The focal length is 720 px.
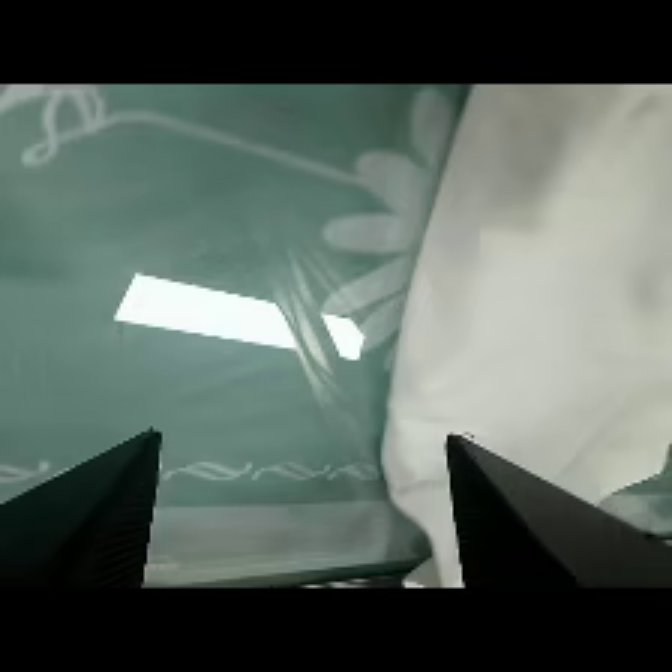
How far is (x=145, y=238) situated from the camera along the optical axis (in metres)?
0.18

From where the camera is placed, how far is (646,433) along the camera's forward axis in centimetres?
40.1

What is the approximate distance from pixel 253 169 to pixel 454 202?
0.224 ft

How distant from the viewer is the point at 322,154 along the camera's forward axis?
184 millimetres

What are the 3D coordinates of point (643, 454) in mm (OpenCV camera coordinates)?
(192, 62, 419)

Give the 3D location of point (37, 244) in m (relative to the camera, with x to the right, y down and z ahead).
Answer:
(-0.063, -0.024, 0.166)

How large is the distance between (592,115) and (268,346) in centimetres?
12.1

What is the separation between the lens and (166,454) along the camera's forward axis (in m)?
0.23

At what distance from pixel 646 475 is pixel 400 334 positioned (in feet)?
0.92

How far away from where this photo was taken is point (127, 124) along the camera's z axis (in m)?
0.16

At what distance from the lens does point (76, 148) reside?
0.15m

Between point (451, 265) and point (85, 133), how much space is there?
12.4cm

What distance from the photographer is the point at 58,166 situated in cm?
15.6

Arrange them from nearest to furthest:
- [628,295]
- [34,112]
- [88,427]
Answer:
[34,112] → [88,427] → [628,295]

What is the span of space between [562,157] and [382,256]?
0.07 meters

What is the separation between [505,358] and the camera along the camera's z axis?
0.937 ft

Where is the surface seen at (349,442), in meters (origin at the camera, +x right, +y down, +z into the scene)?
(0.014, 0.036, 0.276)

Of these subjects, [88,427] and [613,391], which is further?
[613,391]

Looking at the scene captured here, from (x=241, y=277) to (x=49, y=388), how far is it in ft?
0.20

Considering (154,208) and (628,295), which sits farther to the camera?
(628,295)

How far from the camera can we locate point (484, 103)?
19.6cm

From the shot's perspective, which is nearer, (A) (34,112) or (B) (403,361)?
(A) (34,112)

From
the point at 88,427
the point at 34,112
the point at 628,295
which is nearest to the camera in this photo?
the point at 34,112
